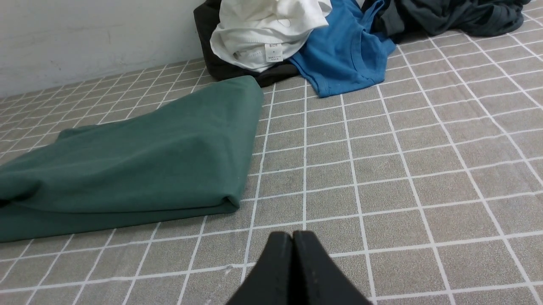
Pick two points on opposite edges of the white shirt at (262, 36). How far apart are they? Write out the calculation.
Physical size ≈ 15.6 cm
Edge pixels: (211, 36), (308, 36)
Size in pixels = 308 - 211 = 97 px
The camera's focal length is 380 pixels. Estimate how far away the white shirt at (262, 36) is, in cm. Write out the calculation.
Depth = focal length * physical size / size in pixels = 380 * 15.6 / 97 = 61.1 cm
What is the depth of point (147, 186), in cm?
38.3
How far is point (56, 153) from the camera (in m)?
0.491
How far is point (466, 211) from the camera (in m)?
0.310
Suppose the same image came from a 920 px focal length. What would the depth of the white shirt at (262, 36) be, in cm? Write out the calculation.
Depth = focal length * physical size / size in pixels = 920 * 15.6 / 97 = 148.0 cm
